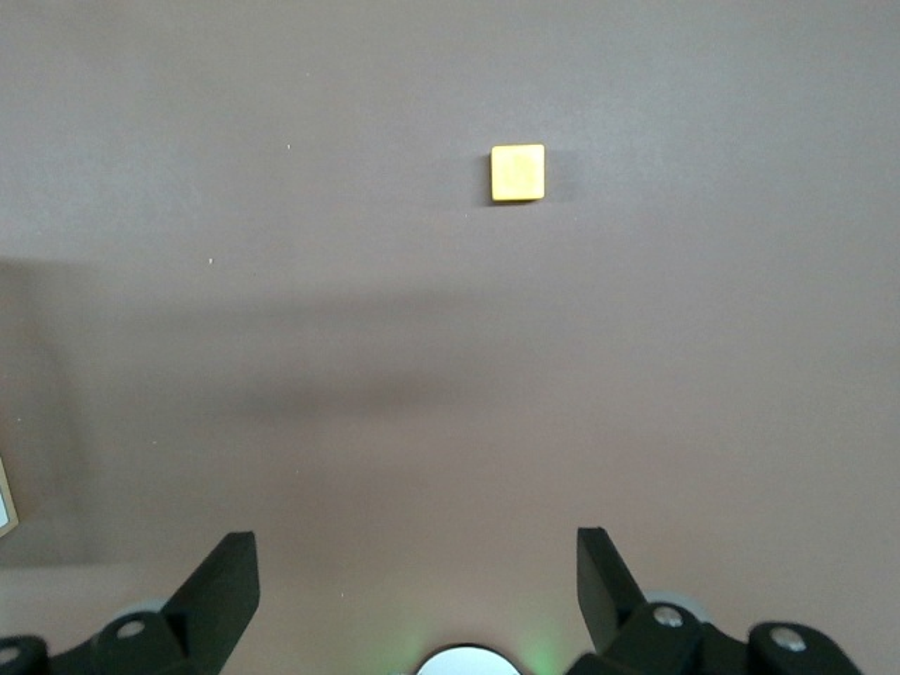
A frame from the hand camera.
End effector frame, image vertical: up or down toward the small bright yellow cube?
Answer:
up
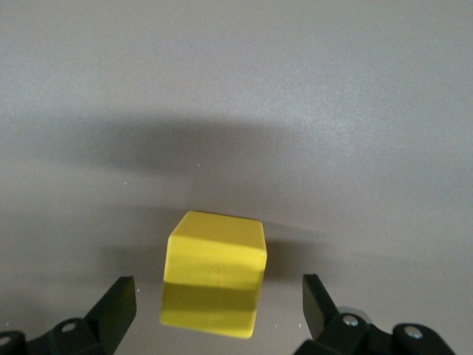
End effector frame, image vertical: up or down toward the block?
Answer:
up
